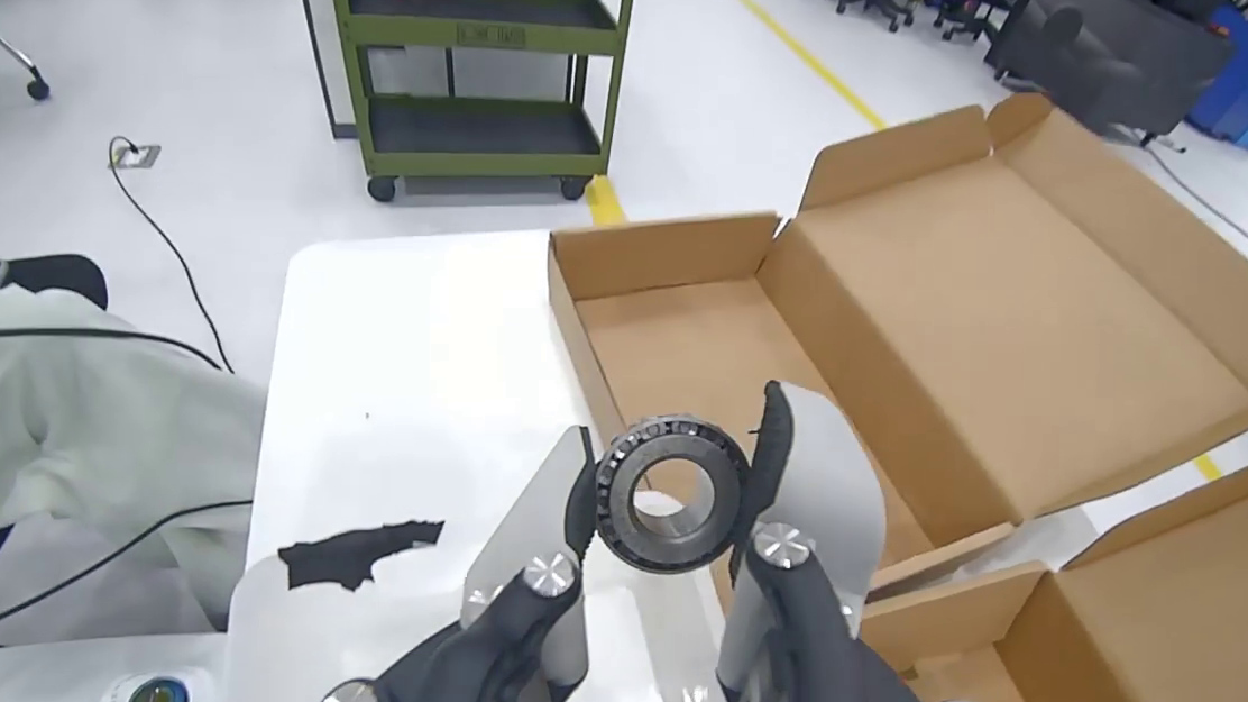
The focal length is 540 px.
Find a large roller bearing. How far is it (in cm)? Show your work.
Location: (687, 539)
Opposite edges: (650, 570), (684, 416)
Size in pixels = √((684 - 650)² + (570 - 416)²) = 158 px
True size ≈ 3.8 cm
Depth = focal length × true size / size in pixels = 540 × 3.8 / 158 = 13.0 cm
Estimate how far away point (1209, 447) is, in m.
0.304
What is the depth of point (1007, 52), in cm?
266.0
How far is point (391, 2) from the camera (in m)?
1.133
